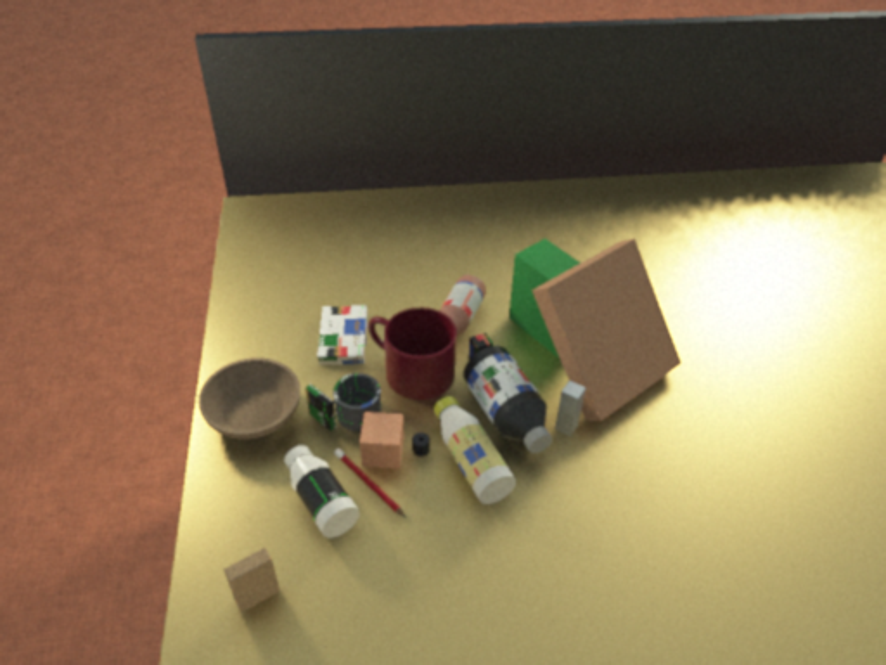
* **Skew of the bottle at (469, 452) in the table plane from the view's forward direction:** 27 deg
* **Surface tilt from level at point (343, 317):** 0 deg
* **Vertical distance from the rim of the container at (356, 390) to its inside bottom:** 3.9 cm
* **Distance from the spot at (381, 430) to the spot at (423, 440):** 5.3 cm
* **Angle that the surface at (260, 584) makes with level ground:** 90 deg
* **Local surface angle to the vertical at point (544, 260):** 89 deg
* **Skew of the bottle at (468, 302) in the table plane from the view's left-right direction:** 68 deg
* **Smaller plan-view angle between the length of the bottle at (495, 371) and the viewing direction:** 26 deg
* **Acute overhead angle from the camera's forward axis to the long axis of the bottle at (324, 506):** 35 deg
